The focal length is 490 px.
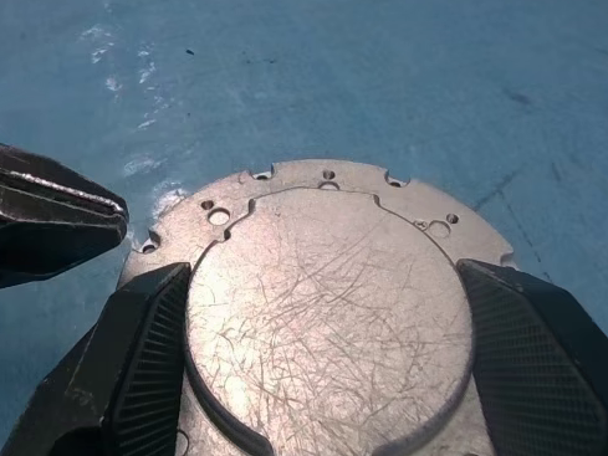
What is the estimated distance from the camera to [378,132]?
19.8 cm

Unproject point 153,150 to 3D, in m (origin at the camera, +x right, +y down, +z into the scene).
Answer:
(-0.058, -0.030, 0.185)

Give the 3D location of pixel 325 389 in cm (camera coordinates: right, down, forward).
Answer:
(0.3, 2.8, 8.5)

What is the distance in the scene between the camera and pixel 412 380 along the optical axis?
87mm

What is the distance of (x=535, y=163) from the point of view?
7.57 inches

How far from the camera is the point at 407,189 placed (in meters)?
0.125

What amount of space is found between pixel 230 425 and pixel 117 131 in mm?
145

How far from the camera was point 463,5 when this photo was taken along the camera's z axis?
0.265 metres

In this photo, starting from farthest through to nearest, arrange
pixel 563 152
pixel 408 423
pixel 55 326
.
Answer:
1. pixel 563 152
2. pixel 55 326
3. pixel 408 423

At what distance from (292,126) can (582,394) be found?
0.495 feet

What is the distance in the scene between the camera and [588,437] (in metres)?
0.066

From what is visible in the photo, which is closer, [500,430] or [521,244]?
[500,430]

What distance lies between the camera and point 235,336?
0.298 feet

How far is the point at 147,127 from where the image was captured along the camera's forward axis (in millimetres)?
193

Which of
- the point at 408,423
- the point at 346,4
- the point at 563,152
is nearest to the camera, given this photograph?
the point at 408,423

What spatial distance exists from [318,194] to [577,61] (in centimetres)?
18.9

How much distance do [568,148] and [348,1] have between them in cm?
13.7

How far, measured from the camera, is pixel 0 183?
86 mm

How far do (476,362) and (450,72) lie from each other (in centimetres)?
16.6

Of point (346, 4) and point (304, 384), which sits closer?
point (304, 384)

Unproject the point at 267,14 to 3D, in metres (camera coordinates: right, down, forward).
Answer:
(-0.019, -0.111, 0.253)
